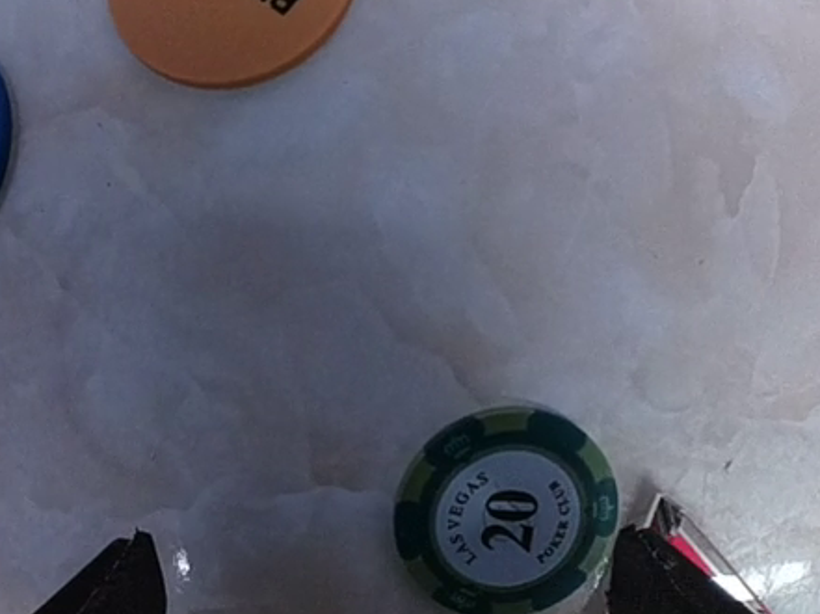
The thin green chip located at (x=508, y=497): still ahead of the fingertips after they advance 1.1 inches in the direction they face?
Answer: nope
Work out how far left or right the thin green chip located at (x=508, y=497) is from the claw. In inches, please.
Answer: 0.9 inches to the right, approximately.
